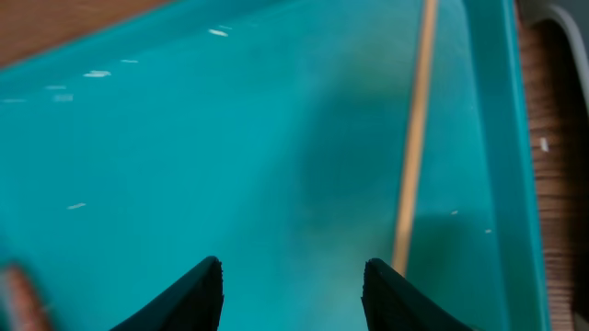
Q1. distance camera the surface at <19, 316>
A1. 252 millimeters

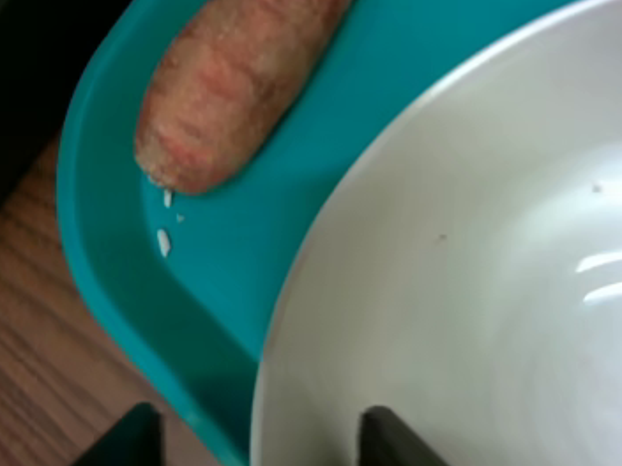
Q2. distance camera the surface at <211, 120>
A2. 111 millimeters

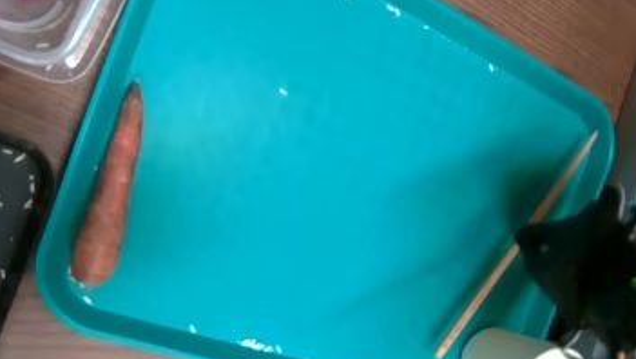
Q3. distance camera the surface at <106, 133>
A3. 371 millimeters

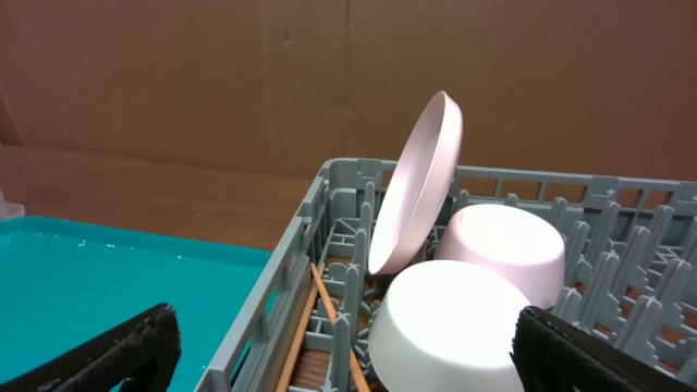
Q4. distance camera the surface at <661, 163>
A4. 523 millimeters

